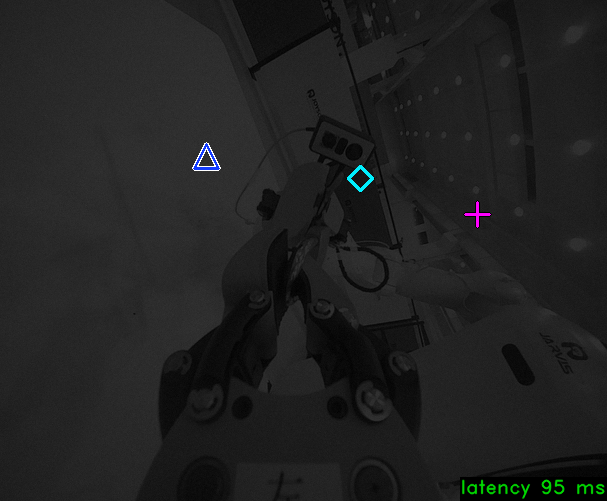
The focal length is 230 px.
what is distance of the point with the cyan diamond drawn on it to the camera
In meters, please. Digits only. 2.98
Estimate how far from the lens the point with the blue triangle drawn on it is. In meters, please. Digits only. 0.43
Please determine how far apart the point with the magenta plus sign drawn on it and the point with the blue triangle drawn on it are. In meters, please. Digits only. 7.95
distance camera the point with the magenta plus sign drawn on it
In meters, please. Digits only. 6.24
